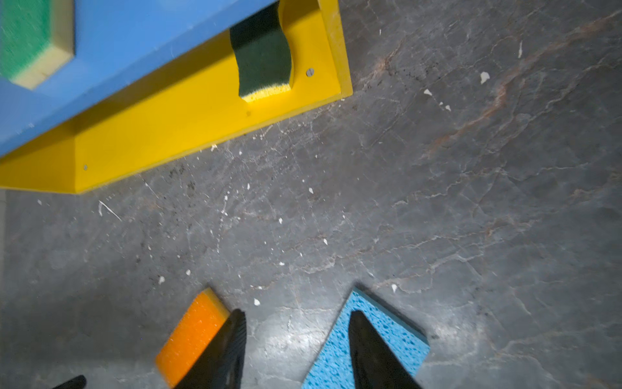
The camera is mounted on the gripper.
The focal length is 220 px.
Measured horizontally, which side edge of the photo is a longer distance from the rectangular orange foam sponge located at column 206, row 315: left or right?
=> Right
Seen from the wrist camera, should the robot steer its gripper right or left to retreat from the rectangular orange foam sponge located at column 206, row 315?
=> Right
